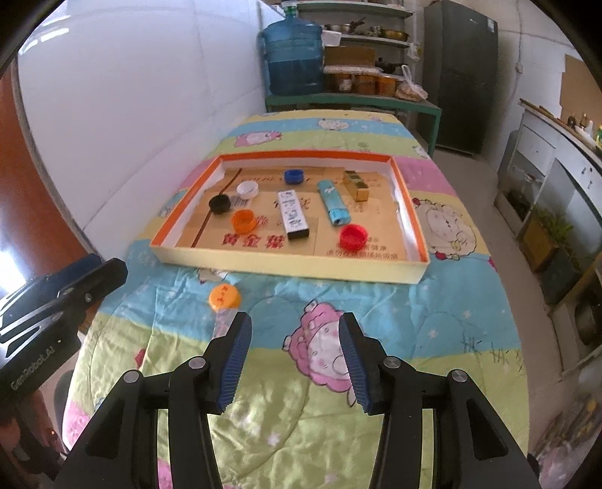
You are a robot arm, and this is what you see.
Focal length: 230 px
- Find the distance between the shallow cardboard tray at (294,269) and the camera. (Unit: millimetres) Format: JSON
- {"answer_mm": 218}
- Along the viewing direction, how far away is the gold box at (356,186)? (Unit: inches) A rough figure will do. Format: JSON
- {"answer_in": 11}
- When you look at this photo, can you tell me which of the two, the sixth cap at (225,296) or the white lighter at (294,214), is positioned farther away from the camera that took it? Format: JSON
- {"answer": "white lighter"}
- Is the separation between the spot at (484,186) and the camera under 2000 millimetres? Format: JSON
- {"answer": true}
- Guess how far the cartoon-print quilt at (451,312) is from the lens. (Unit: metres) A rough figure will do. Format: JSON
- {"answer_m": 0.19}
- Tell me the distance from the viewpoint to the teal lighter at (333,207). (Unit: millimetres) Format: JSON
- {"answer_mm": 274}
